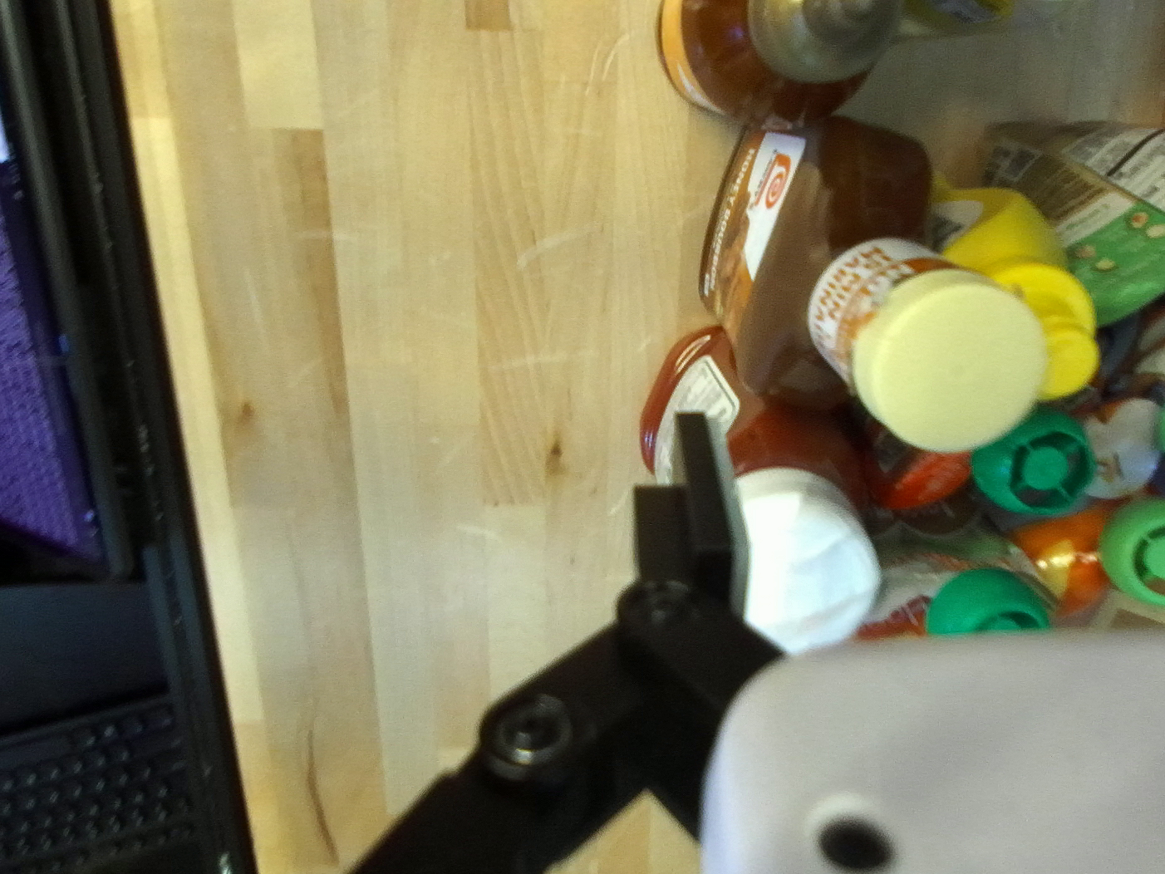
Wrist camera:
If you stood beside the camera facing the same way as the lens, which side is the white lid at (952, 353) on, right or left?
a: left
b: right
b
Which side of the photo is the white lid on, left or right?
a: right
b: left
a
